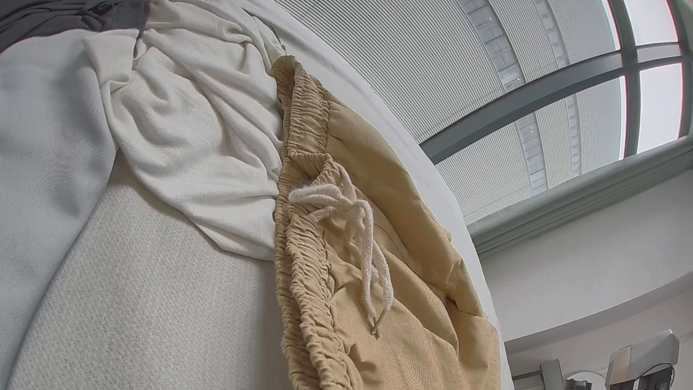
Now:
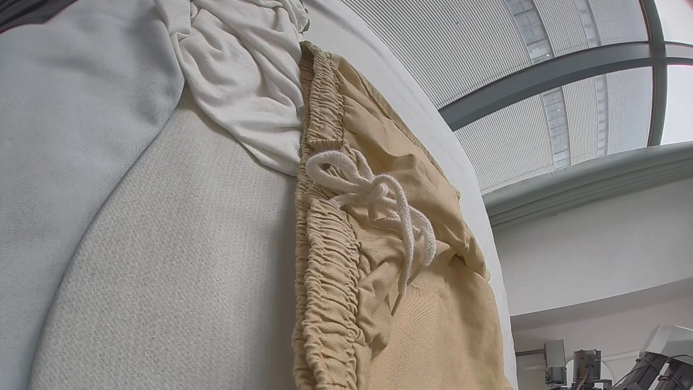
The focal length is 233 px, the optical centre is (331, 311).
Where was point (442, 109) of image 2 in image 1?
[422, 144]
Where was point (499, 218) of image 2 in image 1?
[484, 246]
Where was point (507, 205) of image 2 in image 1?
[492, 233]
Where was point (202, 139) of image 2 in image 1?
[142, 228]
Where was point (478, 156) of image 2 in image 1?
[460, 187]
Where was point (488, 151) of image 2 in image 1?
[469, 181]
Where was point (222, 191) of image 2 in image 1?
[169, 303]
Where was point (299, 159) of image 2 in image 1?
[271, 239]
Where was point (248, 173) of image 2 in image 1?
[206, 267]
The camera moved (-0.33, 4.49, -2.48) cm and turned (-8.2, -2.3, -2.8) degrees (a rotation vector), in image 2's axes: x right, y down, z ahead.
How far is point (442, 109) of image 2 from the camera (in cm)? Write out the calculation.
Match in image 1: (422, 144)
Lens distortion: too large to triangulate
Depth by eye ≈ 100.3 cm
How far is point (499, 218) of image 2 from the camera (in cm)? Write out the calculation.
Match in image 1: (484, 246)
Lens distortion: too large to triangulate
Depth by eye ≈ 150.2 cm
